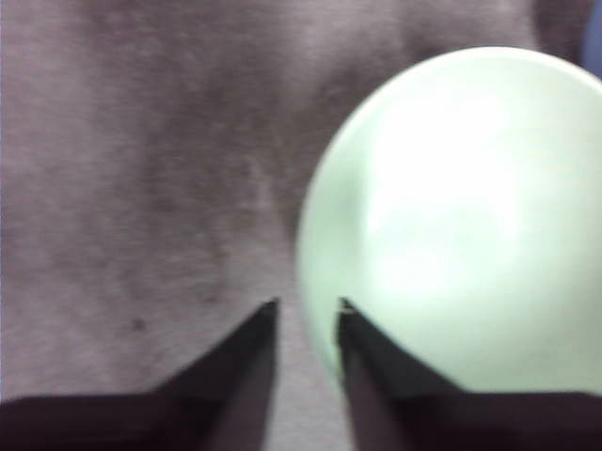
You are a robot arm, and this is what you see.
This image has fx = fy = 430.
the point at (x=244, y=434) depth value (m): 0.09
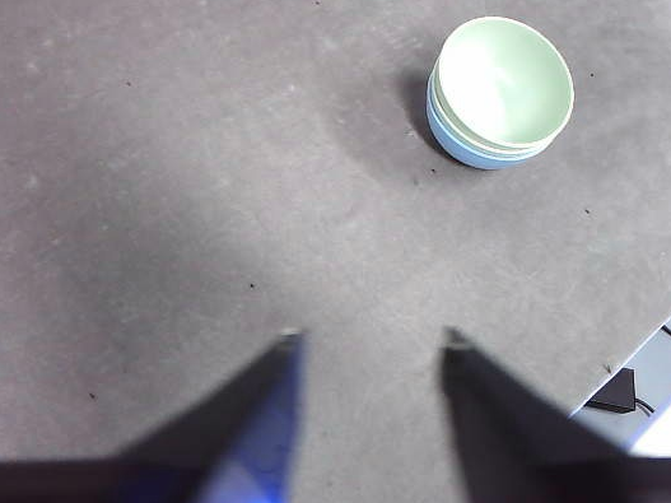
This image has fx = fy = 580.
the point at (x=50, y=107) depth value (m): 0.56
